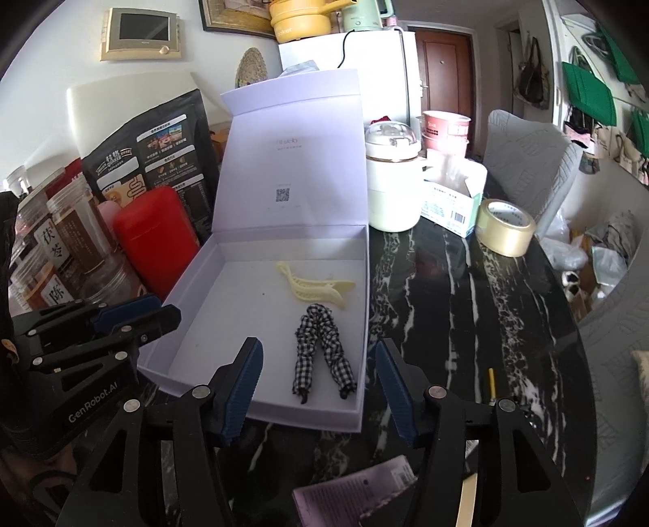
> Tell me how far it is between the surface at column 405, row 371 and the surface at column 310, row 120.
Somewhere around 366 millimeters.
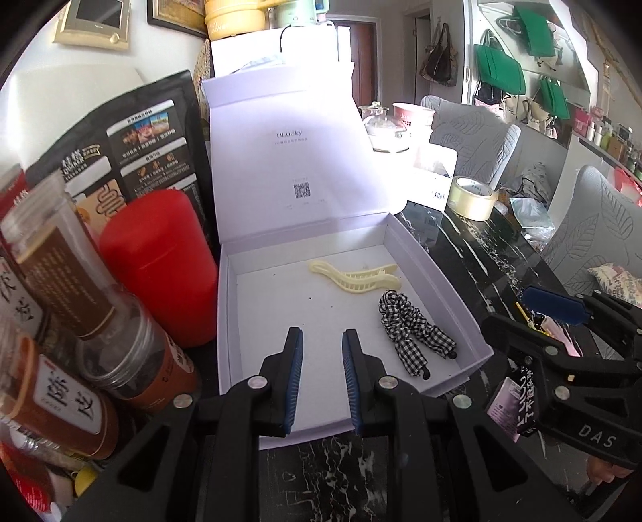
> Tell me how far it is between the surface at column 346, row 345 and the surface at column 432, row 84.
Somewhere around 2650 millimeters.
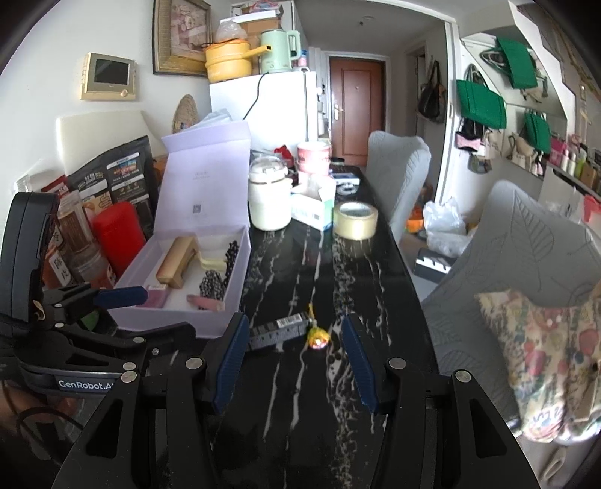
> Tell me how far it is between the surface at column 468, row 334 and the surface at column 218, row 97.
Somewhere around 1268 millimeters.
